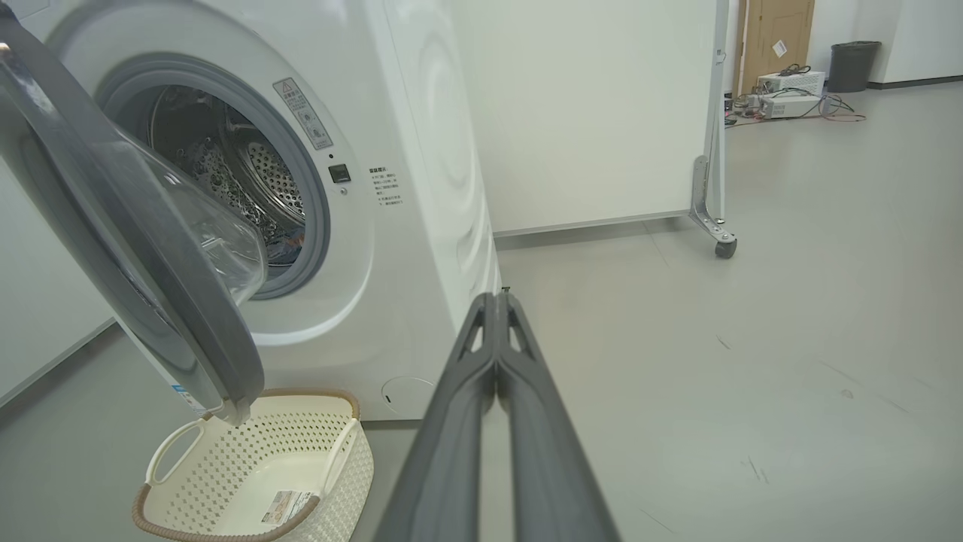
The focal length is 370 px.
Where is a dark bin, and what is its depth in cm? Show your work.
Position in the image: (854, 55)
Opposite edges: (850, 91), (856, 41)
Size in pixels = sqrt((856 - 850)^2 + (91 - 41)^2) = 50 px
True size: about 26.5 cm
Depth = focal length * true size / size in pixels = 370 * 26.5 / 50 = 196.1 cm
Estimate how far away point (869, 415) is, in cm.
55.1
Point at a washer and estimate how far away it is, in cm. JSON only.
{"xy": [292, 96], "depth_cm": 40.4}
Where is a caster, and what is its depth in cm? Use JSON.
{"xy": [724, 247], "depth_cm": 96.3}
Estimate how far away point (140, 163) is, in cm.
24.4
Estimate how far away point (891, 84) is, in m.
2.053
